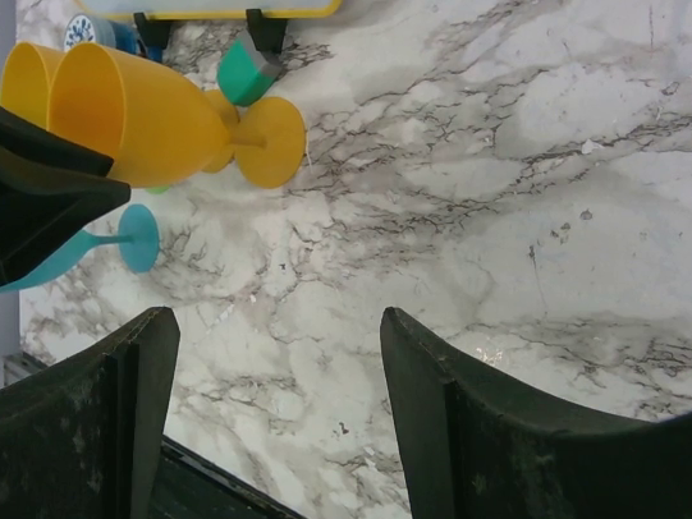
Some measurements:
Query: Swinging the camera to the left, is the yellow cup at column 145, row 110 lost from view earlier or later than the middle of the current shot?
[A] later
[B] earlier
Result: A
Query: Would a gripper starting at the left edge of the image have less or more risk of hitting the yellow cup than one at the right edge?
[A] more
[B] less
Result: A
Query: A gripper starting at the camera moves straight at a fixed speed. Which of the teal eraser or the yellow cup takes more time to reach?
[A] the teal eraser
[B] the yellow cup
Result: A
